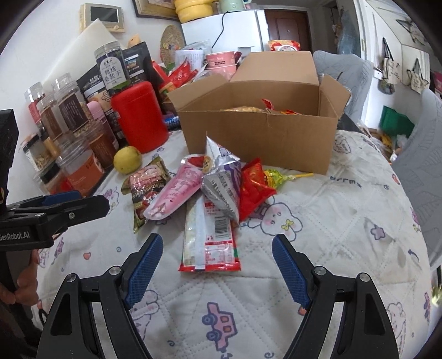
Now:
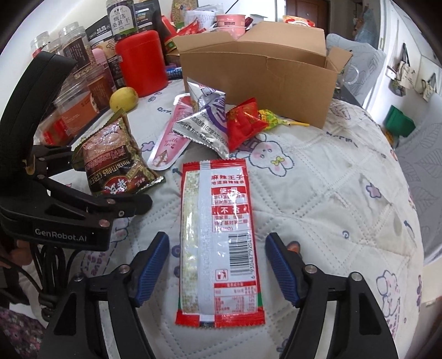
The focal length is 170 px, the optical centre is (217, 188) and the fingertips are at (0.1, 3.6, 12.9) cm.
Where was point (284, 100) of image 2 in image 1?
[287, 154]
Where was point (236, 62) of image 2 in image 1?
[235, 121]
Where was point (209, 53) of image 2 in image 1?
[207, 112]
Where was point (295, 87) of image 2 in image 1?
[297, 140]
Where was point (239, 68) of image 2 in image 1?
[239, 127]
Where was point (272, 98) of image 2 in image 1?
[275, 152]
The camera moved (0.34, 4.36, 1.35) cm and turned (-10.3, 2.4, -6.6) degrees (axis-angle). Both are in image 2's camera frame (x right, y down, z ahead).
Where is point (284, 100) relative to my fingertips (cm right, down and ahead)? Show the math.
Match in image 1: (287, 154)
Lens distortion: too large to triangulate
Estimated depth: about 19.2 cm
Right of the camera: about 8.8 cm
Down from the camera: about -11.6 cm
From the fingertips = (right, down, depth) - fingertips = (8.8, -11.6, 19.2) - (0.1, 3.6, 12.9) = (8.7, -15.2, 6.3) cm
Would the fingertips close on that exact spot? no
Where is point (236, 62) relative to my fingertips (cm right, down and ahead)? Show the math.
Match in image 1: (235, 121)
Lens distortion: too large to triangulate
Estimated depth: about 17.5 cm
Right of the camera: about 2.4 cm
Down from the camera: about -16.2 cm
From the fingertips = (right, down, depth) - fingertips = (2.4, -16.2, 17.5) - (0.1, 3.6, 12.9) = (2.3, -19.8, 4.6) cm
Would the fingertips close on that exact spot? no
